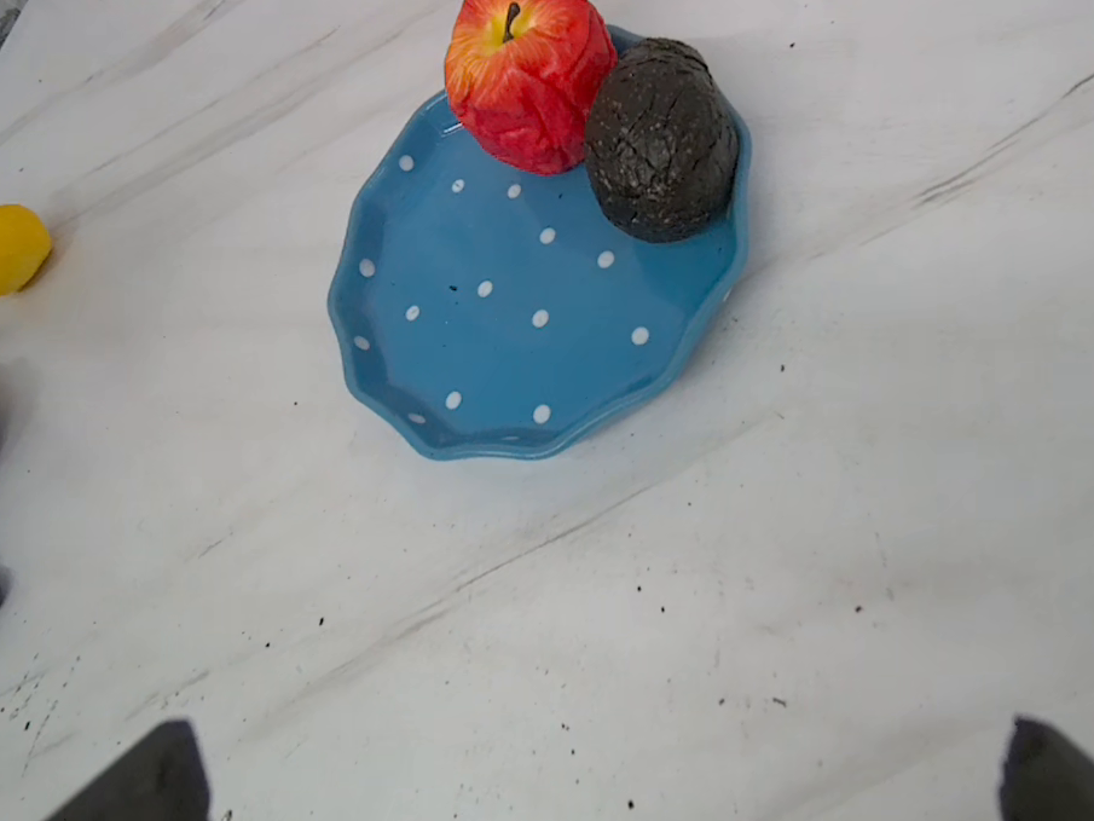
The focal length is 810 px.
From this photo, how wide is the dark avocado at (659, 138)?
a: 58 mm
b: 12 mm
c: 20 mm
d: 34 mm

a

Give the depth of the blue polka-dot fruit bowl at (508, 330) relative to the camera.
a: 487 mm
b: 344 mm

b

In three-dimensional space, how far apart are the red apple at (527, 74) and the blue polka-dot fruit bowl at (508, 330)?
a: 55 mm
b: 98 mm

b

